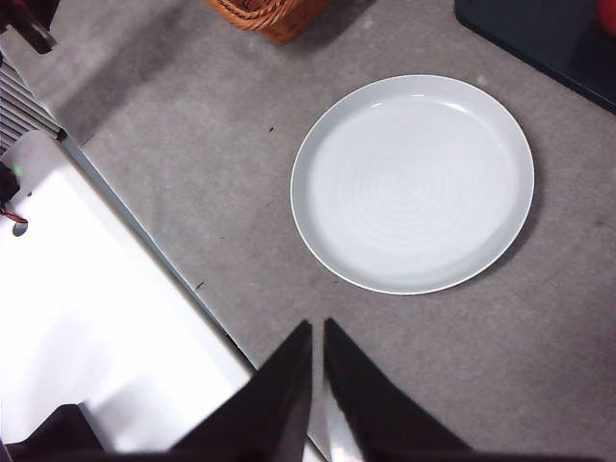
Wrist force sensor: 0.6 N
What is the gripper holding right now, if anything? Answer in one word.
Nothing
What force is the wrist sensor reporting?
The wrist force sensor reads 0.6 N.
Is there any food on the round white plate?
No, the plate is empty.
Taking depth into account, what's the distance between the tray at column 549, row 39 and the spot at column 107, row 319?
44.5 cm
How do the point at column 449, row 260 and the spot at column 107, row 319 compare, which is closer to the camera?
The point at column 449, row 260
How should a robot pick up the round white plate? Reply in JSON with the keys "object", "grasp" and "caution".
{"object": "white plate", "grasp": "pinch the raised rim from one side", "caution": "grip gently and keep it level, as it may be breakable"}
